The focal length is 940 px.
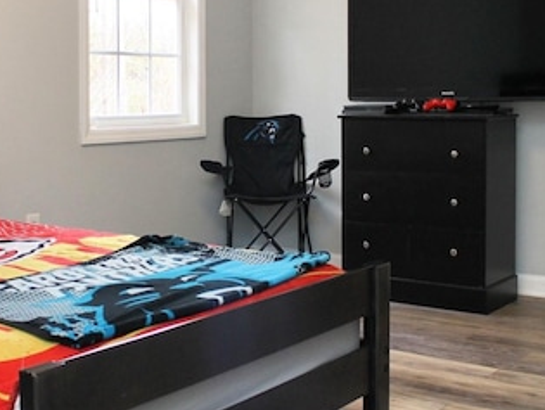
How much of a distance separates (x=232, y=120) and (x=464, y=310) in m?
1.71

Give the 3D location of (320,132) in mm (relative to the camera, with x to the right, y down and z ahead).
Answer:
(275, -418, 5415)

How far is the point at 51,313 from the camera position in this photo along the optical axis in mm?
2234

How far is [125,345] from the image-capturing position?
6.65 feet

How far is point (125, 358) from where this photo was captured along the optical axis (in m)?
2.03

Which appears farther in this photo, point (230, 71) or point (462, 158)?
point (230, 71)

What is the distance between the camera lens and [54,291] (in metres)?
2.50

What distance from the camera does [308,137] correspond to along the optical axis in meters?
5.46

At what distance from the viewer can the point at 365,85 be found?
16.2 feet

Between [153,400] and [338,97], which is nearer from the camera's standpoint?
[153,400]

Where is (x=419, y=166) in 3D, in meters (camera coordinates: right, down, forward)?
(0.70, -0.18, 4.55)

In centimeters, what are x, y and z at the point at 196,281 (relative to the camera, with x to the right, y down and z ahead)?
(-21, 21, 264)

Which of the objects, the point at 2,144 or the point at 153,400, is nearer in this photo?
the point at 153,400

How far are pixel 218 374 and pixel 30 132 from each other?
7.48ft

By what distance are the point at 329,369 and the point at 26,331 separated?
3.26ft

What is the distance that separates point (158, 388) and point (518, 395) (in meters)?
1.60

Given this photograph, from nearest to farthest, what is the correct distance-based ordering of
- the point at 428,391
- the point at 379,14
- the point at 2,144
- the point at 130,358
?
the point at 130,358 → the point at 428,391 → the point at 2,144 → the point at 379,14

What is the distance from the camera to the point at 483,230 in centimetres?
442

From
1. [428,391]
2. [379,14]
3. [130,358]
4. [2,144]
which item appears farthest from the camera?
[379,14]

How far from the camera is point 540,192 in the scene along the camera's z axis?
15.7 feet

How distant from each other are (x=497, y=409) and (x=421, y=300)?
1478 mm

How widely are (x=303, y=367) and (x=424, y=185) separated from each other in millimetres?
2024

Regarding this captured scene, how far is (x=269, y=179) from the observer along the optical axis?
5.21m
